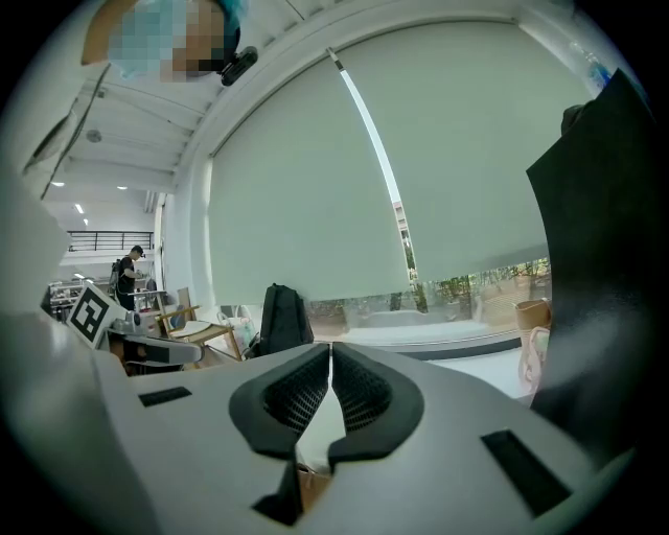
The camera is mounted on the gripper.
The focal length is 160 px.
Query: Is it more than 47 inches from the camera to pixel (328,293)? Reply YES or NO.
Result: NO
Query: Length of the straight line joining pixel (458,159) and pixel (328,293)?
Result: 33.3 inches
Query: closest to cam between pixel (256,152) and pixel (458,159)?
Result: pixel (458,159)
